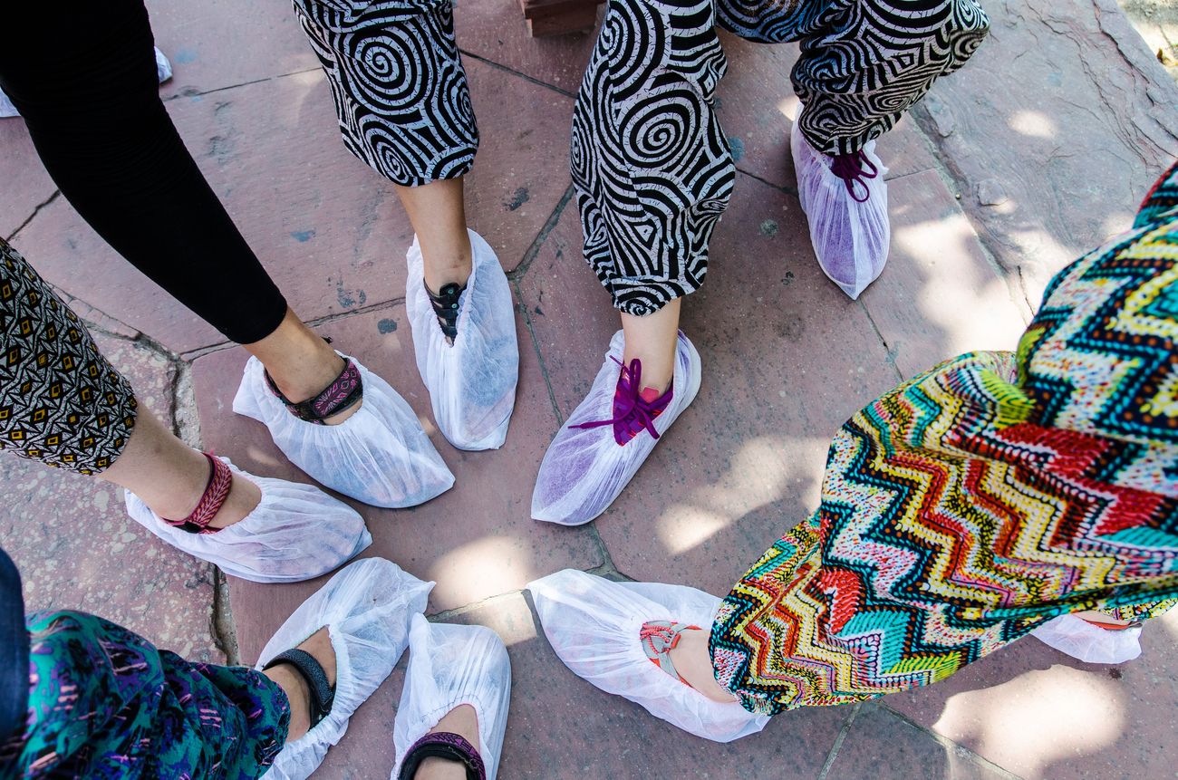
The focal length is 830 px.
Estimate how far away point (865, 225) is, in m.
1.013
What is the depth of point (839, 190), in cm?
100.7
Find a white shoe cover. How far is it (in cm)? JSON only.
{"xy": [272, 533], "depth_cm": 84.4}
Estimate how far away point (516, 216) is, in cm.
106.8
